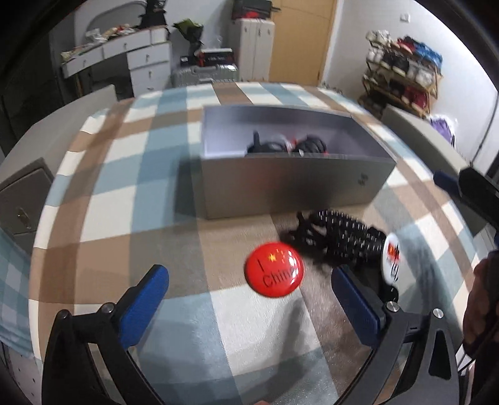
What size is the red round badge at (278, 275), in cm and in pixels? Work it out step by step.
True size ≈ 4.3 cm
Endpoints: (255, 248), (292, 292)
Size in pixels = √((292 - 255)² + (292 - 248)²) = 57 px
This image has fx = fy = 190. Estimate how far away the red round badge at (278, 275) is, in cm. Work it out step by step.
Distance from the camera = focal length × true size / size in pixels = 190 × 4.3 / 57 = 14.3 cm
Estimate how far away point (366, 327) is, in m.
0.060
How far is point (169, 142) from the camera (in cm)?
23.3
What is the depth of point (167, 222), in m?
0.158
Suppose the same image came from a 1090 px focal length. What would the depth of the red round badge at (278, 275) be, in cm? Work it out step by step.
Distance from the camera = focal length × true size / size in pixels = 1090 × 4.3 / 57 = 82.2 cm
